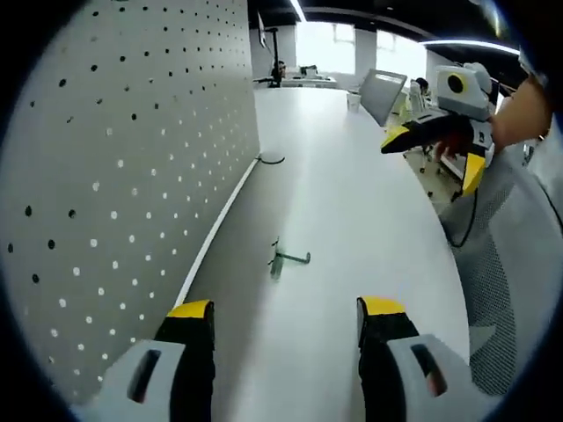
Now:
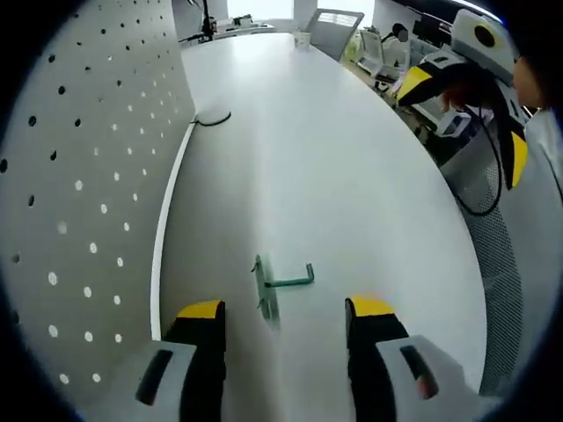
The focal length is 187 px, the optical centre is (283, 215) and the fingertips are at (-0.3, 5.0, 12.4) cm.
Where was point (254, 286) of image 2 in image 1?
[270, 254]
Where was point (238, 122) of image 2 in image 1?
[290, 164]
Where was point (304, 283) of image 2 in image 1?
[303, 262]
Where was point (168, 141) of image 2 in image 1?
[232, 162]
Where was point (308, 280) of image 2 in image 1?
[305, 261]
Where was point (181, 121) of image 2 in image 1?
[246, 153]
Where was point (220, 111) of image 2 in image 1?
[278, 153]
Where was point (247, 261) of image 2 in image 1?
[270, 239]
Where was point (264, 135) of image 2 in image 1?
[305, 176]
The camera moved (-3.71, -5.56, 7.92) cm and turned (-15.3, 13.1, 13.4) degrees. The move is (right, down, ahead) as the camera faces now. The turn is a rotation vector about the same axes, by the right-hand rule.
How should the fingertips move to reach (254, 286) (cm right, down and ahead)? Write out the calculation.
Match in image 1: (270, 254)
Lens distortion: small
Without the rotation = (270, 254) rotated by (15.3, -13.1, -13.4) degrees = (230, 211)
Disparity in y = 211 - 286 = -75 px
Pixels from centre = 211 - 215 = -4 px
Depth = (focal length * move down - pixels from centre * move ahead) / disparity = (187 * (-5.56) - (-4) * 7.92) / (-75) = (-1039.72 - (-31.68)) / (-75) = -1008.04 / (-75) = 13.4 cm
Right of the camera: about -2.3 cm
Down from the camera: about 5.5 cm
Offset = (right, down, depth) - fingertips = (-2.3, 5.5, 13.4) - (-0.3, 5.0, 12.4) = (-2.0, 0.5, 1.0) cm
Between the fingers? maybe
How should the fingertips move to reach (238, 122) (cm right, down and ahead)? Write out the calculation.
Match in image 1: (290, 164)
Lens distortion: too large to triangulate
Depth by eye: about 22.9 cm
Right of the camera: about -6.2 cm
Down from the camera: about -12.7 cm
Offset = (right, down, depth) - fingertips = (-6.2, -12.7, 22.9) - (-0.3, 5.0, 12.4) = (-5.9, -17.7, 10.5) cm
Between the fingers? no
